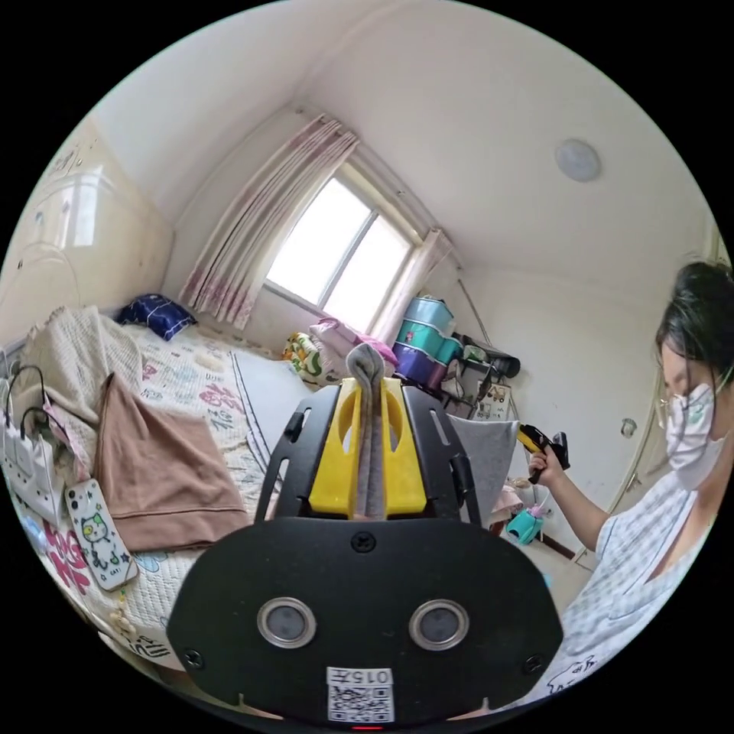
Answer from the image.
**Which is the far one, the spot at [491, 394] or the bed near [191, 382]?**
spot at [491, 394]

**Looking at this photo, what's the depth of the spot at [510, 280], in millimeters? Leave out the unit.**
3129

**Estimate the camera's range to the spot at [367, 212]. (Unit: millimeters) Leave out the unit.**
2727

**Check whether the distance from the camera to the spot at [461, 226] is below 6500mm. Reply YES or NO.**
YES

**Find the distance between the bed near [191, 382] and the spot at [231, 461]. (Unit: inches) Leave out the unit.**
22.1

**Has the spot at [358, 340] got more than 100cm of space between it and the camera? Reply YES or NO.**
YES

